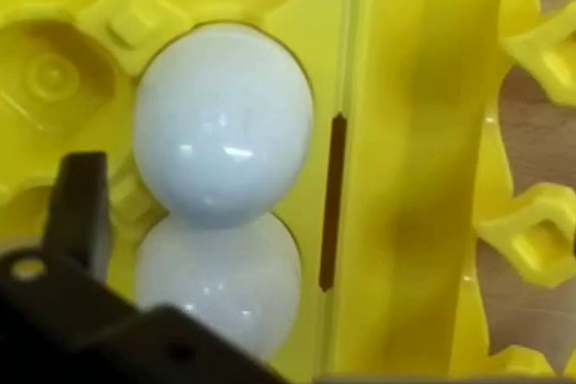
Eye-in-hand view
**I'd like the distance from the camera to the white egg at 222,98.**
Maybe 20.2 centimeters.

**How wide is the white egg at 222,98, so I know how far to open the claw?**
I'd put it at 4.2 centimeters.

